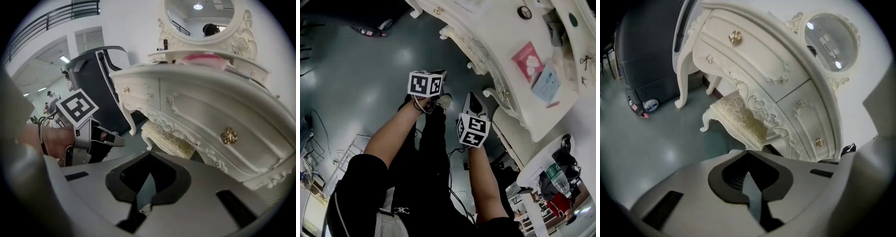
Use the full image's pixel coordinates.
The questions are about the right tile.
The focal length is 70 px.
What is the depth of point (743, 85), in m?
0.201
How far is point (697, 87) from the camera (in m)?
0.700
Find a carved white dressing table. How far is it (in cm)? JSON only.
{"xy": [762, 60], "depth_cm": 14.8}
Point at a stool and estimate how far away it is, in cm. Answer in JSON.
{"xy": [739, 119], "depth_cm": 34.4}
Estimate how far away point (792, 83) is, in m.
0.155
